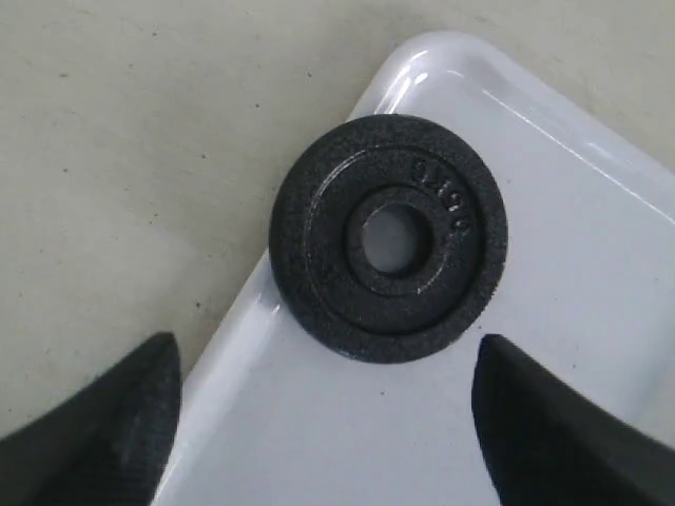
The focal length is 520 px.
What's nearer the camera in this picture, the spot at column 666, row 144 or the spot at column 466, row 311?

the spot at column 466, row 311

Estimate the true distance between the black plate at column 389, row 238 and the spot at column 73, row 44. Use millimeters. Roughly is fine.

roughly 135 mm

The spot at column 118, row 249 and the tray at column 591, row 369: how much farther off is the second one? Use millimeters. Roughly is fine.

roughly 29 mm

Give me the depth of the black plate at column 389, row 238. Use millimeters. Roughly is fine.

roughly 191 mm

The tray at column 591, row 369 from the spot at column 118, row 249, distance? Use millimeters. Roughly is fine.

roughly 196 mm

